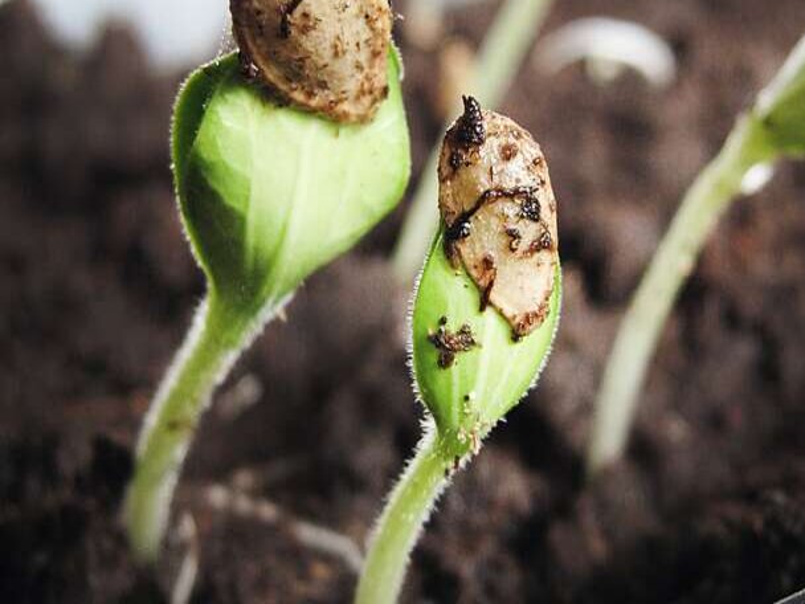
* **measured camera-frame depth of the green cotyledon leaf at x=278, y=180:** 5.1 inches.
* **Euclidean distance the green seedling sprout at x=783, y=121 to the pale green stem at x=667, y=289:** 0.9 inches.
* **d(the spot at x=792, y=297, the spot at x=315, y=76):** 3.8 inches.
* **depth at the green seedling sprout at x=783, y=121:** 6.1 inches.
